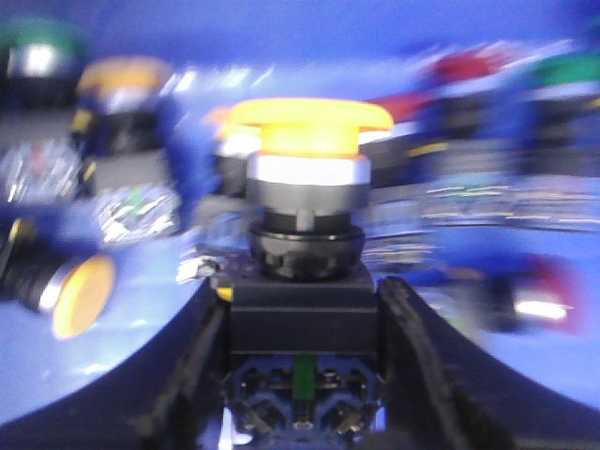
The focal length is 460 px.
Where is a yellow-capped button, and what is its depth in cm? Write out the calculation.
Pixel: (298, 127)
Opposite edges: (261, 127), (391, 127)
Size in the image = 391 − 261 = 130 px
Actual size ≈ 3.0 cm
Distance from the camera = focal length × actual size / size in the image = 460 × 3.0 / 130 = 10.6 cm
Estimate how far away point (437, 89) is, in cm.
21.2
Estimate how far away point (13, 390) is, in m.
0.231
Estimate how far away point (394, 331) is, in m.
0.099
